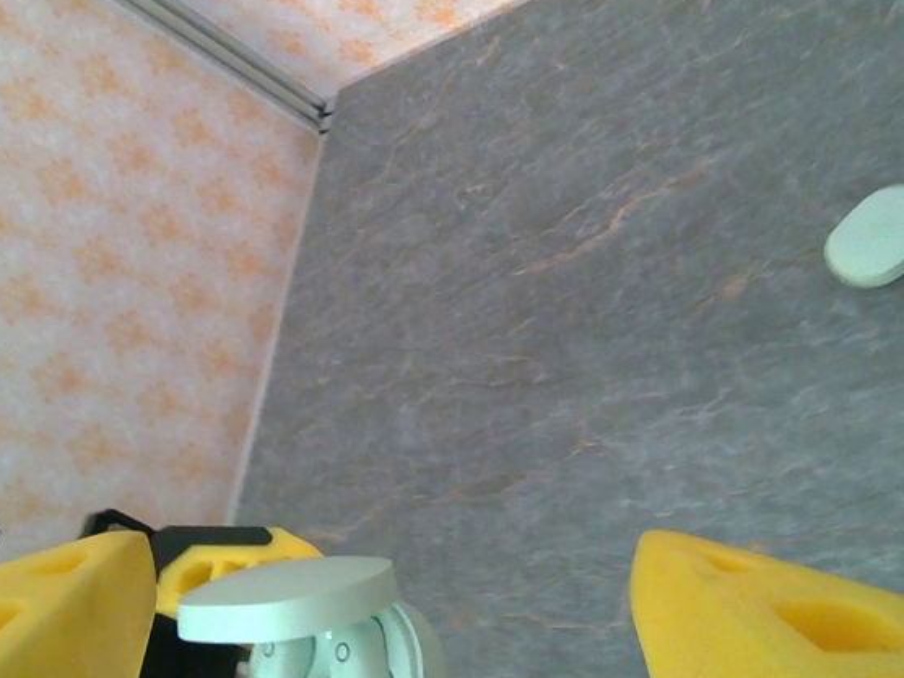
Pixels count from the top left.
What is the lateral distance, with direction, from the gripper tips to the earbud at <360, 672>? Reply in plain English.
For the earbud at <360, 672>: 0.7 cm left.
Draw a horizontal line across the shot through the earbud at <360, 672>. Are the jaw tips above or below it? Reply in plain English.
The jaw tips appear above the earbud at <360, 672> in the shot.
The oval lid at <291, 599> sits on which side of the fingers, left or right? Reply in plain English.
Left, no doubt.
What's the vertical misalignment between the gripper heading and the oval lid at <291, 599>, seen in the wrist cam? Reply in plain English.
Estimate: 4.1 cm down.
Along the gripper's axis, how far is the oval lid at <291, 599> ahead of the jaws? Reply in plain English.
2.8 cm forward.
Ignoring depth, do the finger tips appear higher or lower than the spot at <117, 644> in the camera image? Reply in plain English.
In the camera image, the finger tips appear higher than the spot at <117, 644>.
